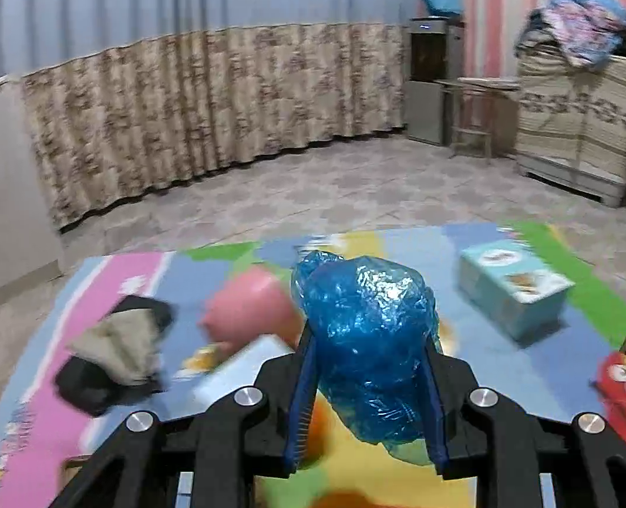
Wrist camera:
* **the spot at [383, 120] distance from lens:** 284 cm
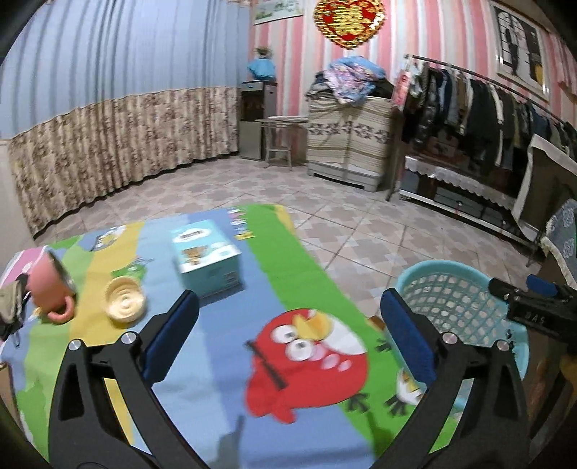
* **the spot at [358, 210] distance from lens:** 159 cm
